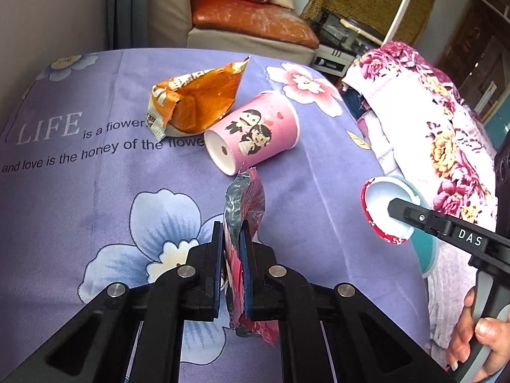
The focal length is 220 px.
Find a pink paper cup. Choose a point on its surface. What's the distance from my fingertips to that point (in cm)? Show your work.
Where the fingertips would meet: at (228, 231), depth ≈ 13.1 cm
Pink paper cup: at (264, 128), depth ≈ 21.4 cm
Forward = object depth - fingertip depth = 21.4 - 13.1 = 8.3 cm
Right of the fingertips ≈ 3.5 cm
Down from the fingertips ≈ -7.8 cm
Distance = sqrt(forward^2 + right^2 + down^2) = sqrt(8.3^2 + 3.5^2 + (-7.8)^2) = 11.9 cm
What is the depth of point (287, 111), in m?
0.223
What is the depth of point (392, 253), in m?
0.227
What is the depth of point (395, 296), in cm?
19.3
